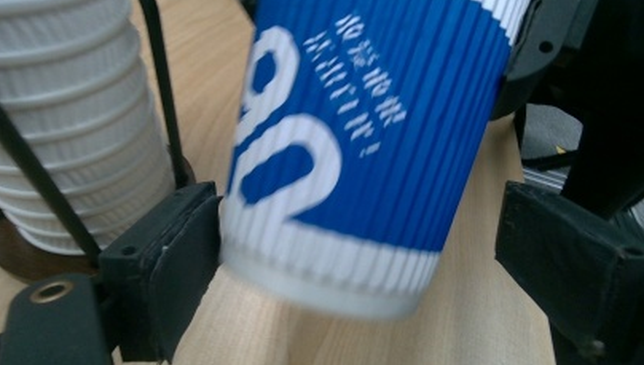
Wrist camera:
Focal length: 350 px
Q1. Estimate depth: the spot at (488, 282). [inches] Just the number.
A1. 8.2

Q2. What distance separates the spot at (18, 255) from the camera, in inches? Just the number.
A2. 6.7

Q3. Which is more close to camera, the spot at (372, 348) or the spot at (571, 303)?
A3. spot at (571, 303)

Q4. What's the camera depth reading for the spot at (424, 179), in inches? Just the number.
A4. 3.0

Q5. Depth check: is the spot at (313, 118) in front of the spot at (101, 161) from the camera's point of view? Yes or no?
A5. Yes.

